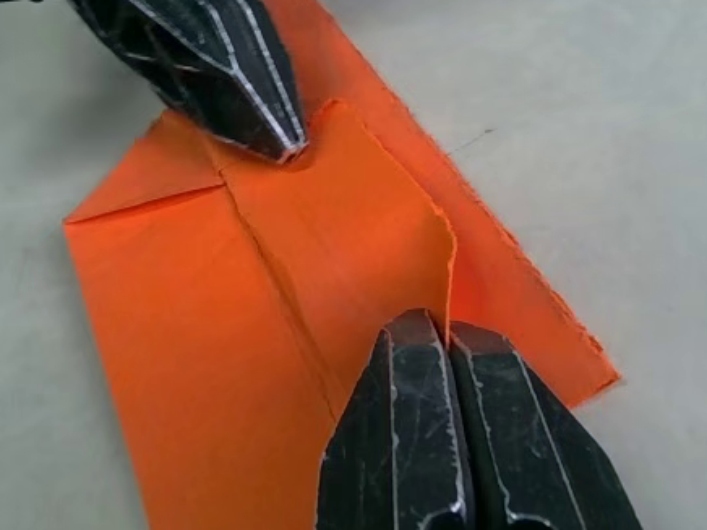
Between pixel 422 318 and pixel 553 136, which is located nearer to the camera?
pixel 422 318

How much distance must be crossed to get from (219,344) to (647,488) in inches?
2.98

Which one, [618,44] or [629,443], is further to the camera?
[618,44]

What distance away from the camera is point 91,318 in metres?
0.127

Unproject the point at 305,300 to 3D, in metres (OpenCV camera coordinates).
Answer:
(-0.008, 0.006, 0.110)

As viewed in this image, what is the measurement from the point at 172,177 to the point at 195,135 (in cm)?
1.1

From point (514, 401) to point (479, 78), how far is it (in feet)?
0.295

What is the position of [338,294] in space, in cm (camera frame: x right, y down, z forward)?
(-0.3, 0.5, 10.8)

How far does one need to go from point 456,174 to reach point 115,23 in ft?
0.237

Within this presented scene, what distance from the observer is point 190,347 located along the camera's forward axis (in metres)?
0.121

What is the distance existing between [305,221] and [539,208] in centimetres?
4.5

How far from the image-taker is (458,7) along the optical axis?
5.97 inches

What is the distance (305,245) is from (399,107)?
40mm

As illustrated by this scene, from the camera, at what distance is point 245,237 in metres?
0.132

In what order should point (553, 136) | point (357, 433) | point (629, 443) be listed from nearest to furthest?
point (357, 433) < point (629, 443) < point (553, 136)

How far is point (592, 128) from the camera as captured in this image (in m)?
0.127

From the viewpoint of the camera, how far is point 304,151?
13.5 cm

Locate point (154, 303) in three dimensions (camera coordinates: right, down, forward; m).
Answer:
(-0.039, 0.008, 0.127)

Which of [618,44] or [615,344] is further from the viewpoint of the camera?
[618,44]

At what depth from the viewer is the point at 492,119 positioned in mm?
133

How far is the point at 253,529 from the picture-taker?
0.312 feet

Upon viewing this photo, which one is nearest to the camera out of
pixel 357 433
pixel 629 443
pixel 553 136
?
pixel 357 433

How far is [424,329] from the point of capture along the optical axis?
0.086 metres
